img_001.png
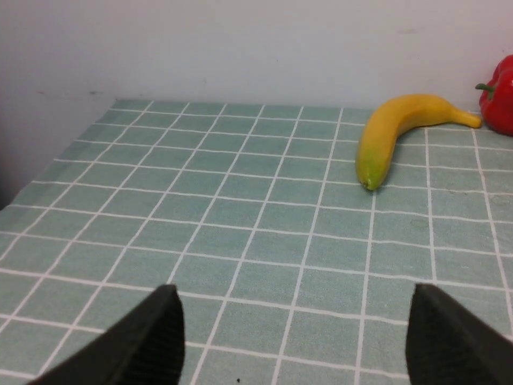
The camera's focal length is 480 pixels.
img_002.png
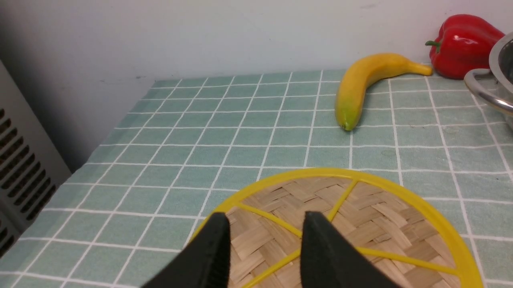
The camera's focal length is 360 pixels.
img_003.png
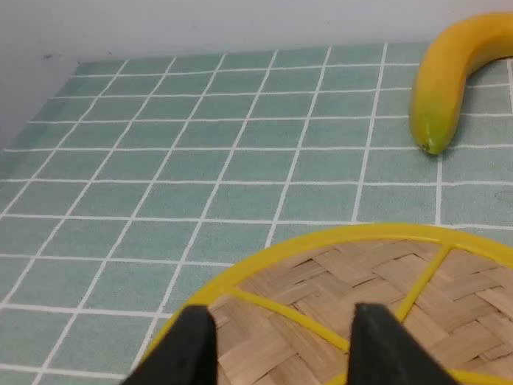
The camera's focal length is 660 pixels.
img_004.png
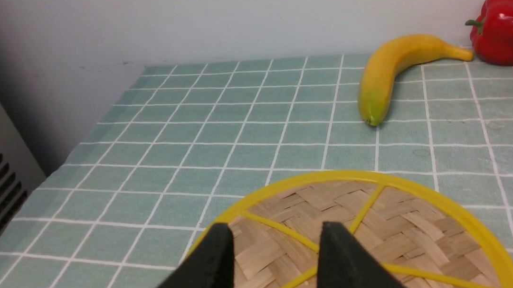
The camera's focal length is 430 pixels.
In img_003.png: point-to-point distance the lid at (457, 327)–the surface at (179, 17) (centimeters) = 38
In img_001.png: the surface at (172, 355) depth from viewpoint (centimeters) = 11
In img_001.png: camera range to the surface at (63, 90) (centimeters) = 61
